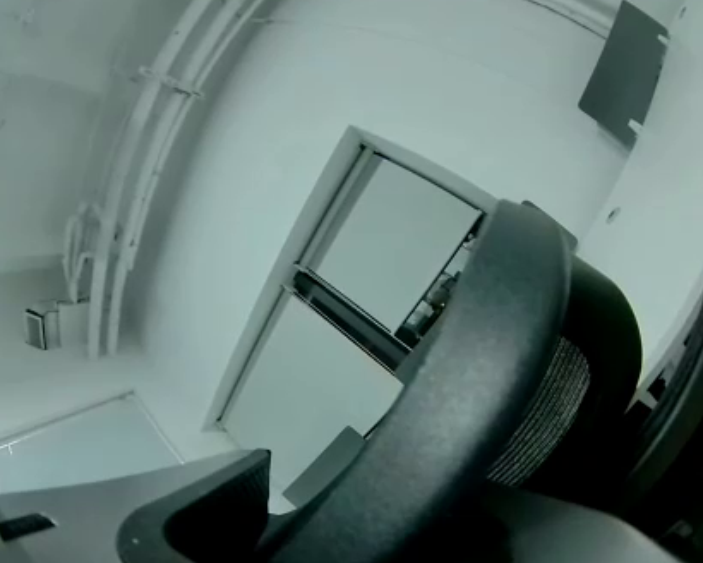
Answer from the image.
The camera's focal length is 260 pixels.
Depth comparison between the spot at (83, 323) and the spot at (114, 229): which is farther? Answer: The spot at (83, 323).
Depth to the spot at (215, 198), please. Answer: About 1.37 m.
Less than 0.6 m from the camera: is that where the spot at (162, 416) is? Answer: Nope.
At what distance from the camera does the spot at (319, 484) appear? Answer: About 1.08 m.
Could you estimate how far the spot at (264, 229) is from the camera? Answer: About 1.23 m.
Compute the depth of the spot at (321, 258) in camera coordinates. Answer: About 1.33 m.
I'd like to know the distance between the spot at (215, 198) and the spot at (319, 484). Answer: About 1.69 m.
